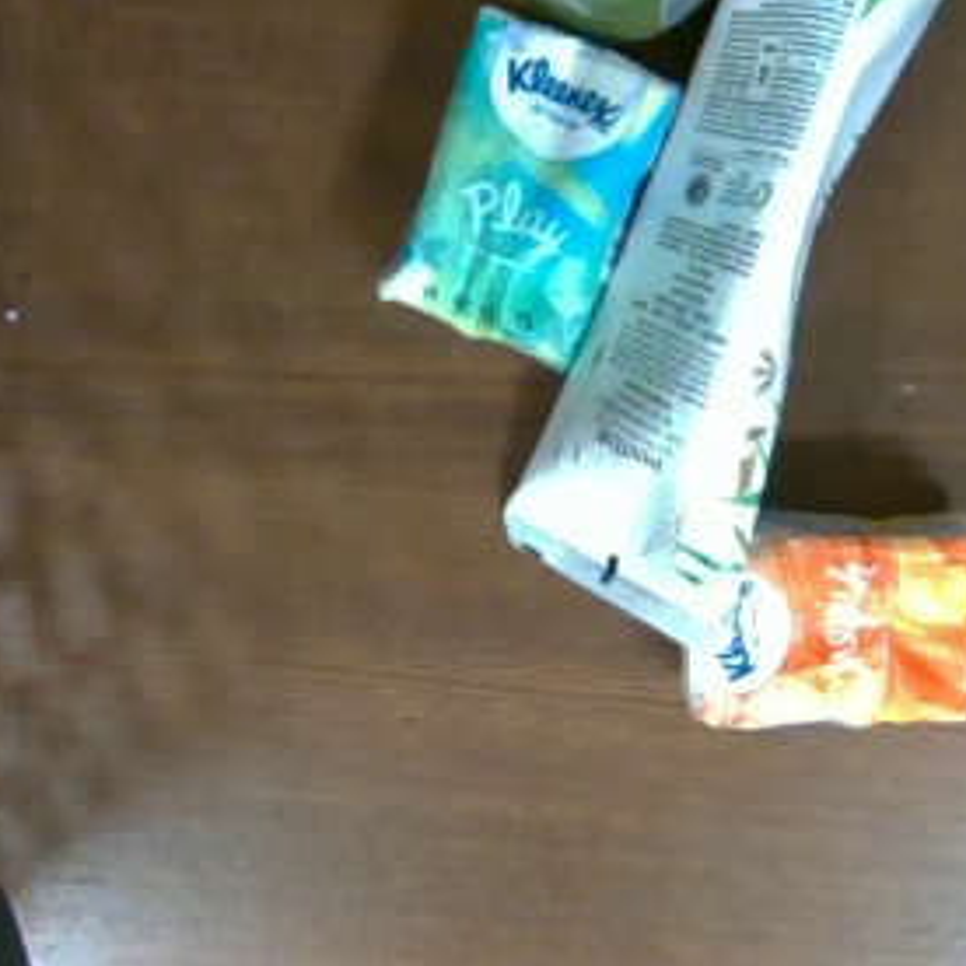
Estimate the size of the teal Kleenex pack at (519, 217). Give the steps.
Physical size ≈ 7.3 cm
Endpoints: (476, 333), (585, 42)
Size in the image = √((585 − 476)² + (333 − 42)²) = 311 px
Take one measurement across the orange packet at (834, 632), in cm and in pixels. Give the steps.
Physical size ≈ 5.4 cm
Endpoints: (834, 519), (834, 722)
Size in the image = 722 − 519 = 203 px
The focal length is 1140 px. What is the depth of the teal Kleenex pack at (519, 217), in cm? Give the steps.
Distance from the camera = focal length × physical size ÷ size in the image = 1140 × 7.3 ÷ 311 = 26.8 cm
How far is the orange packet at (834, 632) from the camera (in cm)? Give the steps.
Distance from the camera = focal length × physical size ÷ size in the image = 1140 × 5.4 ÷ 203 = 30.3 cm
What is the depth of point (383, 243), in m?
0.306
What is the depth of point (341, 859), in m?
0.341
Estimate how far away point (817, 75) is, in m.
0.242
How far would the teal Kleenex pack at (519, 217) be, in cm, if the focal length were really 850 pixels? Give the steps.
Distance from the camera = focal length × physical size ÷ size in the image = 850 × 7.3 ÷ 311 = 20.0 cm
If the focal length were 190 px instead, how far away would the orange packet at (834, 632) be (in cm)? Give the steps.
Distance from the camera = focal length × physical size ÷ size in the image = 190 × 5.4 ÷ 203 = 5.1 cm
